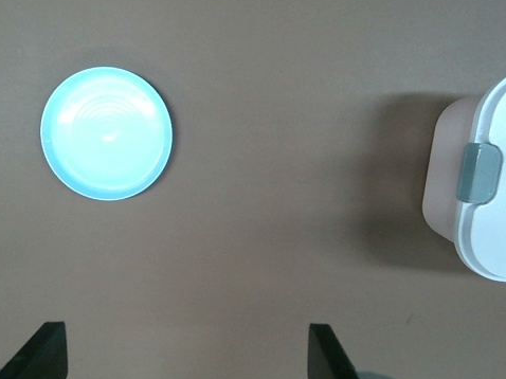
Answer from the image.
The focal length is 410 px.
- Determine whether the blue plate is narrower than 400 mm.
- yes
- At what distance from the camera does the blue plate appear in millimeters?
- 584 mm
